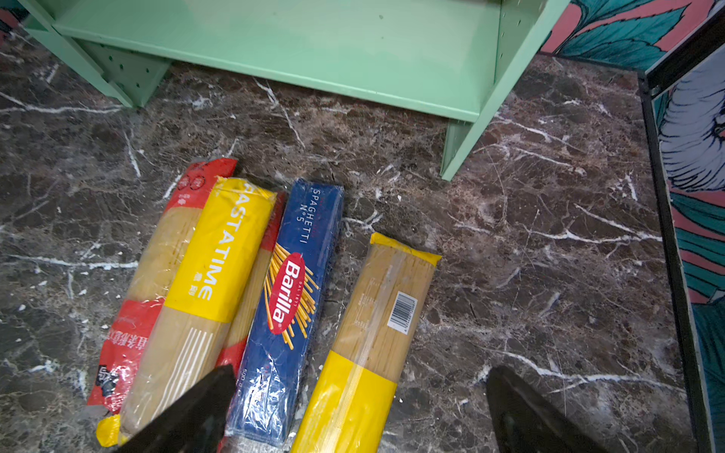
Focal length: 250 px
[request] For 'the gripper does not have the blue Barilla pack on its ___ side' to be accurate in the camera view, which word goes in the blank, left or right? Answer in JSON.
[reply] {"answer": "right"}
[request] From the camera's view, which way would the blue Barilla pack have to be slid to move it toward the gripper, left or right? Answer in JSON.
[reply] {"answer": "right"}
